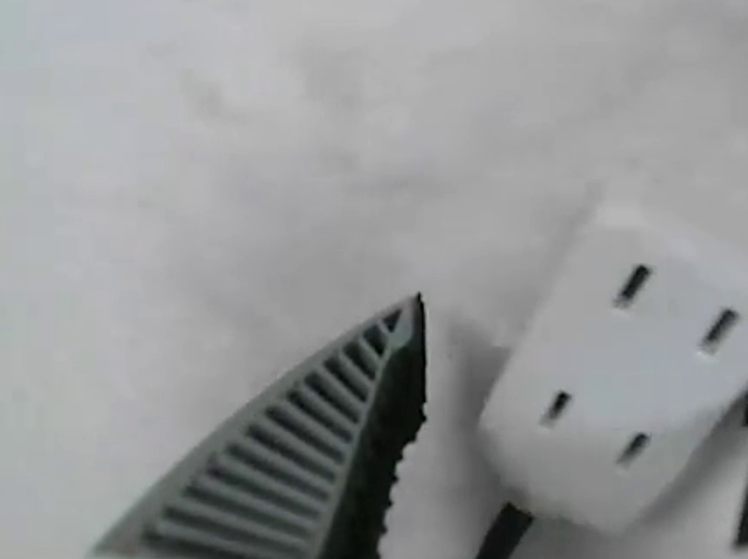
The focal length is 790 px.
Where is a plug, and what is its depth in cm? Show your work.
Position in the image: (659, 326)
Opposite edges: (532, 321), (714, 424)
Size in pixels = √((714 − 532)² + (424 − 321)²) = 209 px
Real size ≈ 2.7 cm
Depth = focal length × real size ÷ size in pixels = 790 × 2.7 ÷ 209 = 10.2 cm
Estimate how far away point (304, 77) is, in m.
0.12
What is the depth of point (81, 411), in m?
0.16
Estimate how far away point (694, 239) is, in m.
0.10
